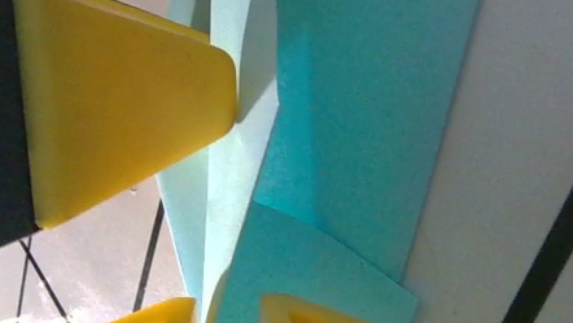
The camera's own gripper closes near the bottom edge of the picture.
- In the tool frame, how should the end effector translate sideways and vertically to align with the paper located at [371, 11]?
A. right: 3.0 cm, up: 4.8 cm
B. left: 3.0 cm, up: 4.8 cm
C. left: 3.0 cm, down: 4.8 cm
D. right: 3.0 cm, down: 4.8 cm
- A
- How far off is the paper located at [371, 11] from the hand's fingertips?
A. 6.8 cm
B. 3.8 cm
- A
